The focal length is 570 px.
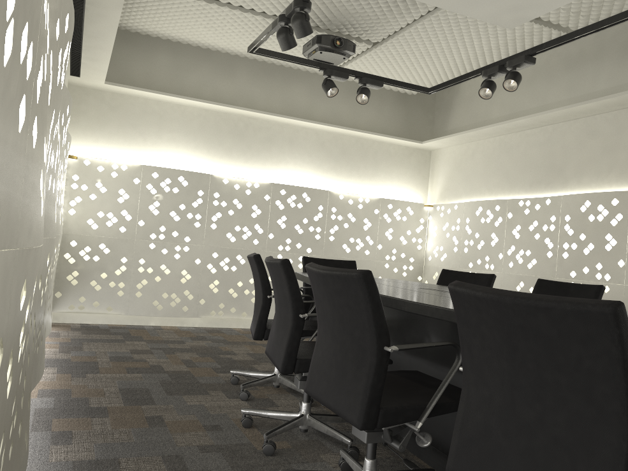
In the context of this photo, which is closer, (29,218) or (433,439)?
(29,218)

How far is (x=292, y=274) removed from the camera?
2.20m

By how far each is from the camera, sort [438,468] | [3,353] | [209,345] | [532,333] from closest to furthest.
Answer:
[3,353] < [532,333] < [438,468] < [209,345]

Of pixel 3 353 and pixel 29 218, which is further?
pixel 29 218

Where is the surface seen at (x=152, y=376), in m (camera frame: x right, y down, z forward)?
(-0.92, 0.80, 3.22)

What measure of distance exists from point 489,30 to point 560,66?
968 mm

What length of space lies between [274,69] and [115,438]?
13.5 ft

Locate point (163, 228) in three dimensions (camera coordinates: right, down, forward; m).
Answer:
(-1.36, -0.06, 5.11)

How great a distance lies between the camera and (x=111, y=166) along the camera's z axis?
481 centimetres

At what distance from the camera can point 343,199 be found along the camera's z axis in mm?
5684

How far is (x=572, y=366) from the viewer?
104cm

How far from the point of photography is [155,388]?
2982mm

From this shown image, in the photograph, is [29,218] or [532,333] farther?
[532,333]

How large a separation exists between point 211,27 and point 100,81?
1027 mm

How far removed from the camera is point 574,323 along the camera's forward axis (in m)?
1.02

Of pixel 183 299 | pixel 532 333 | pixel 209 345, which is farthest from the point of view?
pixel 183 299

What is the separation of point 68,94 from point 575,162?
368 cm

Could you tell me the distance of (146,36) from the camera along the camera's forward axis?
16.5 feet

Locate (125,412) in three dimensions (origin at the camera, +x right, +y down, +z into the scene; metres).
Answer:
(-0.85, 0.79, 2.54)

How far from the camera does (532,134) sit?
488 centimetres

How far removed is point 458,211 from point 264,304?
3236mm

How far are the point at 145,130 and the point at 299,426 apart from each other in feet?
11.4

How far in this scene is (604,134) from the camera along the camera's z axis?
13.8ft
